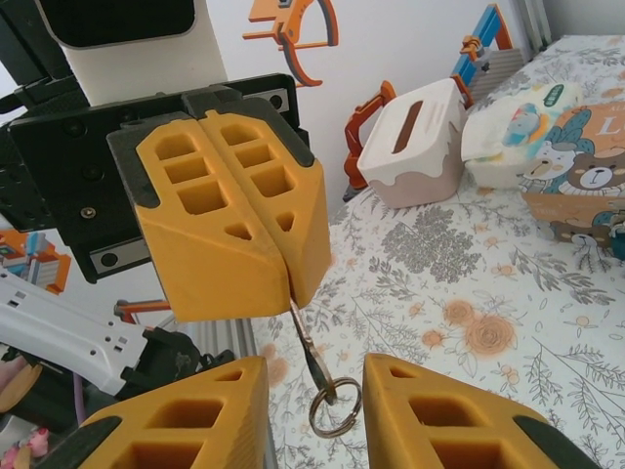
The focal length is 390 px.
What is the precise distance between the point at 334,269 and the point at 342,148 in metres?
0.258

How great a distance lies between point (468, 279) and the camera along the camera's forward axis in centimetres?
42.6

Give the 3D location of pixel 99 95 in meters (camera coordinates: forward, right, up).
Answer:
(0.129, -0.073, 0.047)

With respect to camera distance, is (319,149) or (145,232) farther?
(319,149)

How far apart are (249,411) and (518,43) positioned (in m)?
0.855

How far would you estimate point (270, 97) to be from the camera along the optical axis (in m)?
0.159

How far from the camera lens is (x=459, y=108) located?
556 millimetres

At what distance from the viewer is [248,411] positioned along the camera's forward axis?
0.070 metres

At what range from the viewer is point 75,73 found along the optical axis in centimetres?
12.3

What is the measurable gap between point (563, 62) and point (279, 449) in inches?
27.19

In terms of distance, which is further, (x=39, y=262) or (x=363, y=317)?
(x=39, y=262)

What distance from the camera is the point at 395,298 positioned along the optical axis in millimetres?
469

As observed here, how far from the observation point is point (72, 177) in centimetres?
12.6

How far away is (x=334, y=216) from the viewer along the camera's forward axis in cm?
68.1

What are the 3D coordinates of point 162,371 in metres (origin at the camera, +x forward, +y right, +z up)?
(0.414, -0.163, -0.149)

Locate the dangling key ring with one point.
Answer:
(334, 405)

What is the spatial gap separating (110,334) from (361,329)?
27.9 cm

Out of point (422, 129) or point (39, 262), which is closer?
point (422, 129)
